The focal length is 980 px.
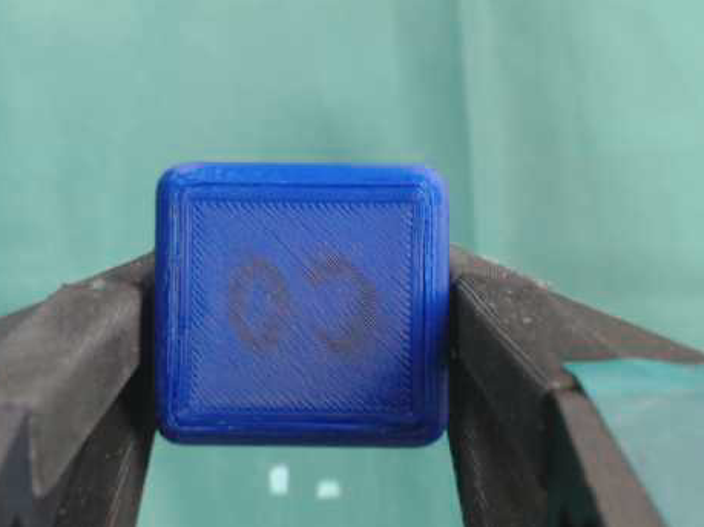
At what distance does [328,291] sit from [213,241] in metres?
0.018

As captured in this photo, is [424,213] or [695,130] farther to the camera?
[695,130]

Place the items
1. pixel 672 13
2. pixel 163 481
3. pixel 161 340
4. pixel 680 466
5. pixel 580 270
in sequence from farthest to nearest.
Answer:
pixel 672 13
pixel 580 270
pixel 163 481
pixel 161 340
pixel 680 466

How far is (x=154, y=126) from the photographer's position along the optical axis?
0.436 metres

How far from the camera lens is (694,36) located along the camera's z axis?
468 millimetres

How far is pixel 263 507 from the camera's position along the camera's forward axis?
38.9 cm

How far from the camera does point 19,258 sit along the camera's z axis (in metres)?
0.413

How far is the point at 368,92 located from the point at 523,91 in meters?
0.071

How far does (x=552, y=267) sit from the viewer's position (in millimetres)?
427

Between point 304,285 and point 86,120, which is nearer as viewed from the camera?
point 304,285

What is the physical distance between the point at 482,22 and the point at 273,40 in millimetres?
99

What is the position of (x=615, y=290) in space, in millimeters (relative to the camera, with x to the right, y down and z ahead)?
(113, 11, 426)

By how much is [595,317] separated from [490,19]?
357mm

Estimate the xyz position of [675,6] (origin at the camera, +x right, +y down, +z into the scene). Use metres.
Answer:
(0.154, -0.123, 0.473)

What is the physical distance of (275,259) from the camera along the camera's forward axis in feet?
0.459

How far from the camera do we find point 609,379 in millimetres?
103

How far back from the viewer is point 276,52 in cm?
45.0

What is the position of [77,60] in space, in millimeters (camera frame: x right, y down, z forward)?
(-127, -94, 443)

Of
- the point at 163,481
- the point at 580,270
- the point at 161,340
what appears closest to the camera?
the point at 161,340

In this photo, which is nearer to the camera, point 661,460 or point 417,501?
point 661,460

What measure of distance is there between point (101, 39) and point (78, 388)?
14.43 inches

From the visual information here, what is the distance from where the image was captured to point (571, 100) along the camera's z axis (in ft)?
1.488

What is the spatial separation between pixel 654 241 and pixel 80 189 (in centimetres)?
25.3
